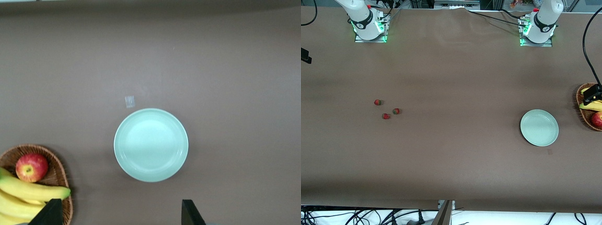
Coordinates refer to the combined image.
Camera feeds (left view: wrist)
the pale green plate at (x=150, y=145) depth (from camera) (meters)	0.554
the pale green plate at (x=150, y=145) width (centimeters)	19.8
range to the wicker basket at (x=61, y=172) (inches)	21.6
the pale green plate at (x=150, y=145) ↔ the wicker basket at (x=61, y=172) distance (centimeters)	25.5
